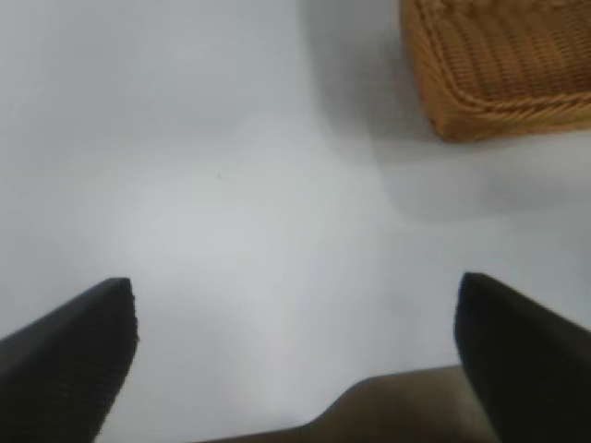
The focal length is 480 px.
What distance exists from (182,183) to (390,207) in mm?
168

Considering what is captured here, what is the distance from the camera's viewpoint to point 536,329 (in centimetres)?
9.0

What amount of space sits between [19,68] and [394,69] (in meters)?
0.327

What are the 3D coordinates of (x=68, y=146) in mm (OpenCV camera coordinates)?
(-188, -51, 388)

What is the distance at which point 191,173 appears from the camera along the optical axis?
0.386 meters

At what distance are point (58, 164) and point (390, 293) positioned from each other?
10.98 inches

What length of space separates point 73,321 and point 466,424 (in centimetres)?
31.1

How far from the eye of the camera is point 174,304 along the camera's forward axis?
34.7 centimetres

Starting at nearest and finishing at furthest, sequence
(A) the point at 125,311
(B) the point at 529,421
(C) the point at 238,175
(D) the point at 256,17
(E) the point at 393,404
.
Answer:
(B) the point at 529,421 → (A) the point at 125,311 → (E) the point at 393,404 → (C) the point at 238,175 → (D) the point at 256,17

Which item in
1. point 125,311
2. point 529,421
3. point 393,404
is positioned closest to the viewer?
point 529,421

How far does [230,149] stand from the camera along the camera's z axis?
397mm

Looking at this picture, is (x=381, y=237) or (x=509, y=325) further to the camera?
(x=381, y=237)

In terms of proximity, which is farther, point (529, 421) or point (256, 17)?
point (256, 17)

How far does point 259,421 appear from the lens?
0.322 m

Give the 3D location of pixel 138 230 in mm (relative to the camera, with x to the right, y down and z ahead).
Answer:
(-124, 16, 366)

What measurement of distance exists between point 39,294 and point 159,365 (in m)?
0.102

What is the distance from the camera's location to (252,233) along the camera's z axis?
371mm

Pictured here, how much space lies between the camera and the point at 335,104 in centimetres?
41.9

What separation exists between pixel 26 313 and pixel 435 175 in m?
0.328

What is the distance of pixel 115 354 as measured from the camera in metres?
0.112

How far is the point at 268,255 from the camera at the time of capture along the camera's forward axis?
0.365 metres

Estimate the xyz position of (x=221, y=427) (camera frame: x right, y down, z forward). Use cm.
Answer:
(-5.3, 14.5, 31.9)

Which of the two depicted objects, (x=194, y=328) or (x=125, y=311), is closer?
(x=125, y=311)
